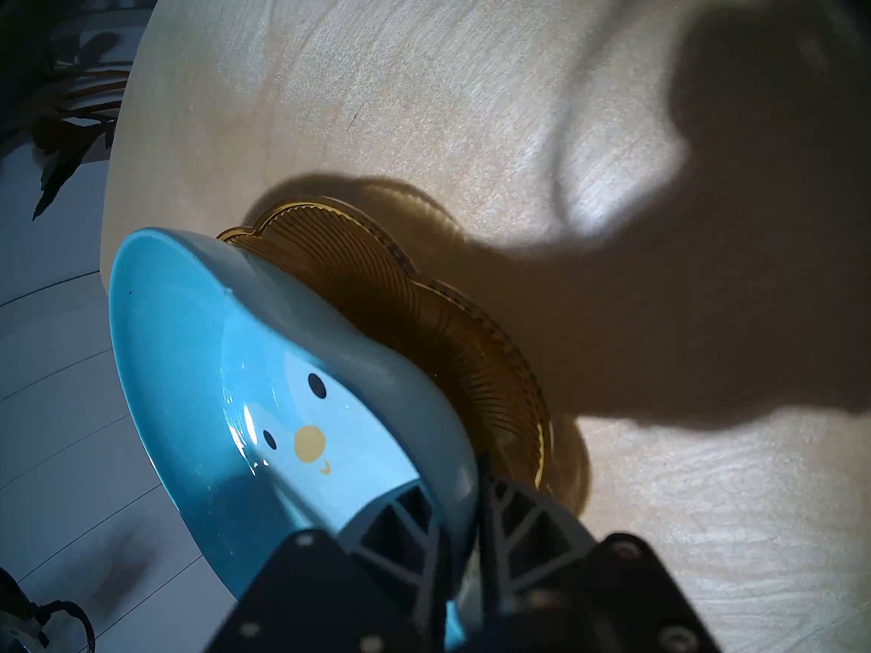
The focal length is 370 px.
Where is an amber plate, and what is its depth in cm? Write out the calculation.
Pixel: (321, 240)
Opposite edges: (272, 208), (546, 440)
Span in pixels = √((546 - 272)² + (440 - 208)²) = 359 px
Real span ≈ 14.8 cm
Distance = focal length · real span / span in pixels = 370 · 14.8 / 359 = 15.3 cm
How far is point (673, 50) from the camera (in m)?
0.080
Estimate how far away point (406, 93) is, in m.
0.120
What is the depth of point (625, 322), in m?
0.118
